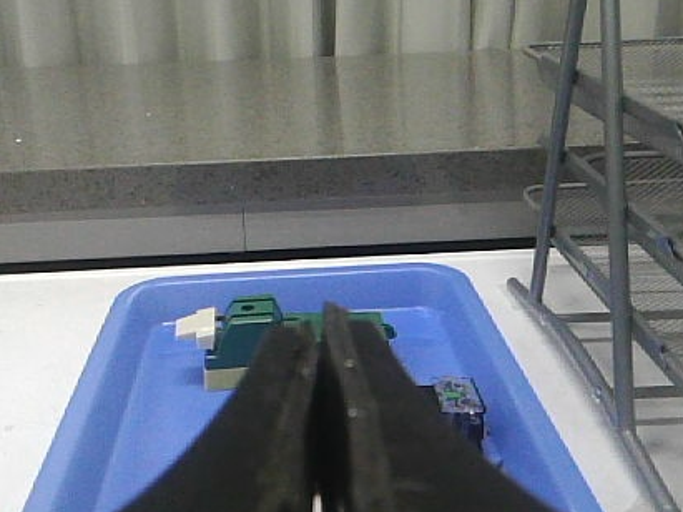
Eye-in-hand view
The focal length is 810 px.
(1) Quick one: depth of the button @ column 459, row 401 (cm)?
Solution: Around 45.9 centimetres
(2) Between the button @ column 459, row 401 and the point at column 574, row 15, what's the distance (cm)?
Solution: Around 23.7 centimetres
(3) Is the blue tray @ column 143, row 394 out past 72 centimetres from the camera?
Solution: No
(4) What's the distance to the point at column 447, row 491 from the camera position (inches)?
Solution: Around 3.0 inches
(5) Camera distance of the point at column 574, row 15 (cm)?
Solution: Around 48.4 centimetres
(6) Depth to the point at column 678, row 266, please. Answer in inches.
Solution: Around 15.8 inches
